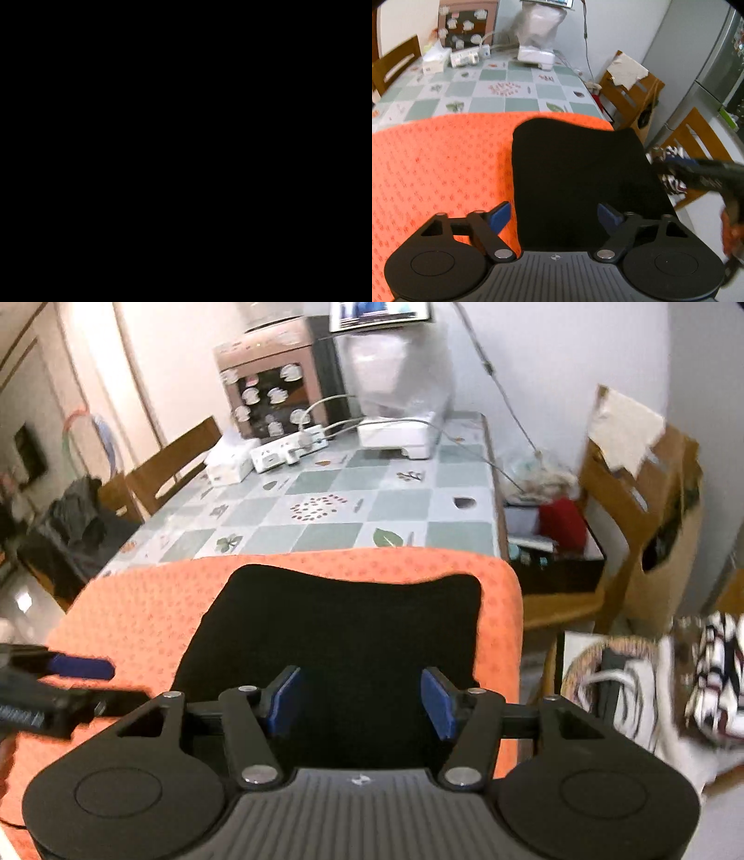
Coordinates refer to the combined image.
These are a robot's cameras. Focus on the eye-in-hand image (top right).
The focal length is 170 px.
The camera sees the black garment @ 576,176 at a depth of 26.6cm.
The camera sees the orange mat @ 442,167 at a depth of 28.0cm.
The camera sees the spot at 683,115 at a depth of 83.9cm.
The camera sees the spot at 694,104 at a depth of 79.7cm.
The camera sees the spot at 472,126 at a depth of 35.6cm.
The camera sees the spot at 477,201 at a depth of 26.4cm.
